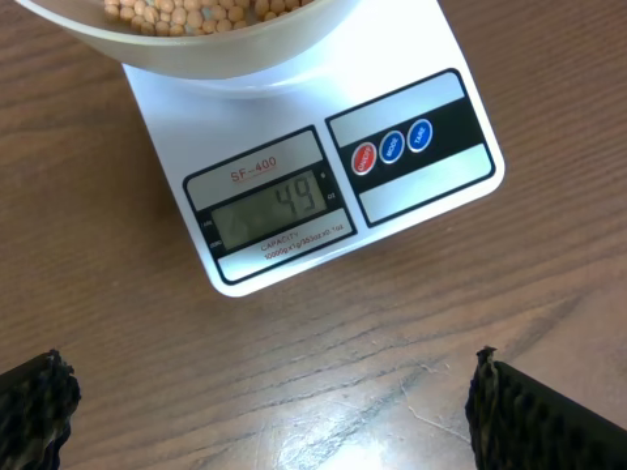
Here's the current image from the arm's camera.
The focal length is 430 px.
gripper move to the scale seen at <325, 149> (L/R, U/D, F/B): right: 2.4 cm, up: 2.1 cm and forward: 12.5 cm
